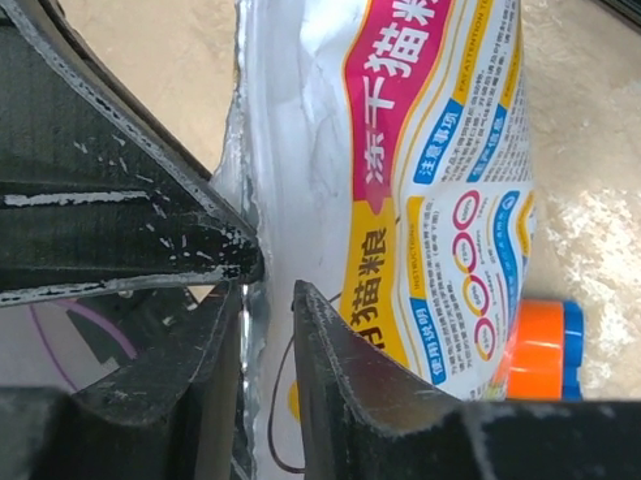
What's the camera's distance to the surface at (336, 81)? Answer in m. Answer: around 0.163 meters
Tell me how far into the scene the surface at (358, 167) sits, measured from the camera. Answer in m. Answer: around 0.174 meters
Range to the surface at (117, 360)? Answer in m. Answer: around 0.527 meters
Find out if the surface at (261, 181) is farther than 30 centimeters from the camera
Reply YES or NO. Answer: NO
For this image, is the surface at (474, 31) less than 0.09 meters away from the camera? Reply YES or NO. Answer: NO
